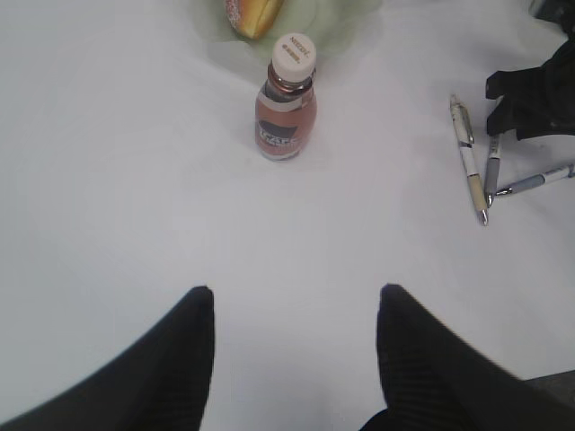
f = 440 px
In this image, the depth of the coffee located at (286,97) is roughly 13.9 in.
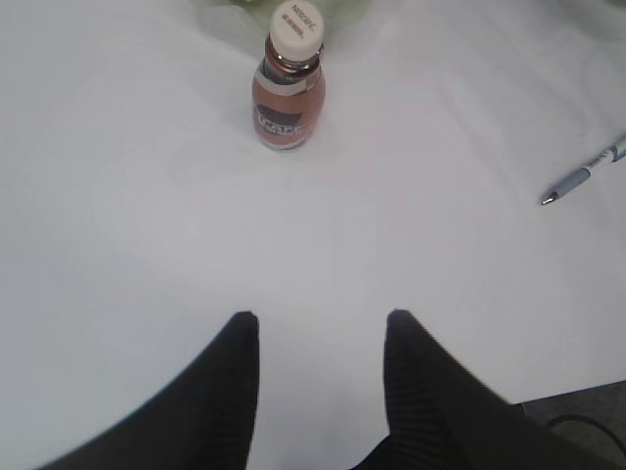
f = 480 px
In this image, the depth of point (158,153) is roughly 16.9 in.
